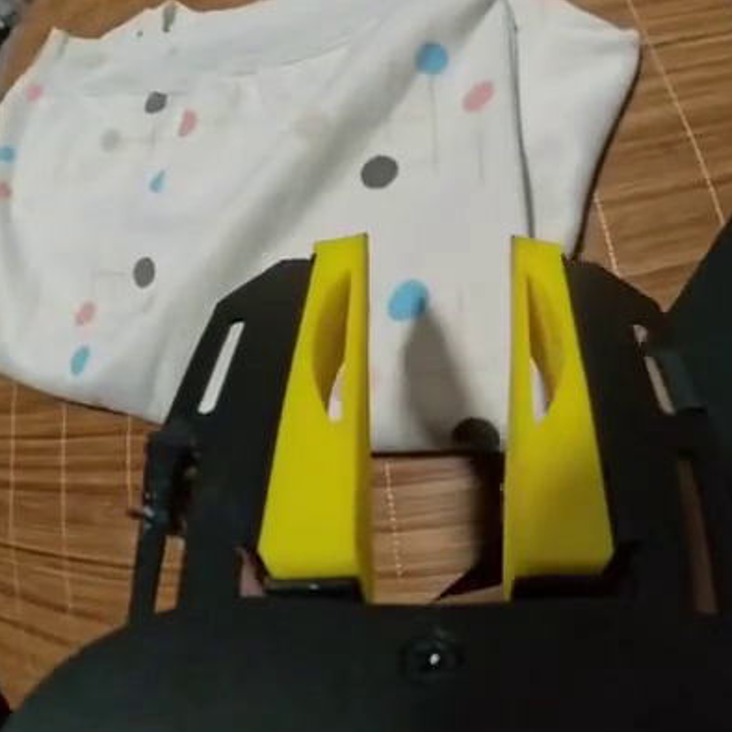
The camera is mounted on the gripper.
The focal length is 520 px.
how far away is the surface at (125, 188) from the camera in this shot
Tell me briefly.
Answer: The depth of the surface at (125, 188) is 38.3 centimetres.
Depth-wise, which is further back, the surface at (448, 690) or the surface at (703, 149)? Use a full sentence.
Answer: As for the surface at (448, 690) and the surface at (703, 149), the farther away is the surface at (703, 149).
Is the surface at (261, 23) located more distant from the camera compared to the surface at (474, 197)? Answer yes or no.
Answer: Yes.
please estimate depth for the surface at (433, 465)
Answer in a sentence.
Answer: The distance from the camera to the surface at (433, 465) comes out to 30.0 centimetres.
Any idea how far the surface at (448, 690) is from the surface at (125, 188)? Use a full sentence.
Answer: The surface at (448, 690) and the surface at (125, 188) are 42.7 centimetres apart.
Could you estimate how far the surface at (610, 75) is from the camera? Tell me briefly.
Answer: The depth of the surface at (610, 75) is 26.0 centimetres.
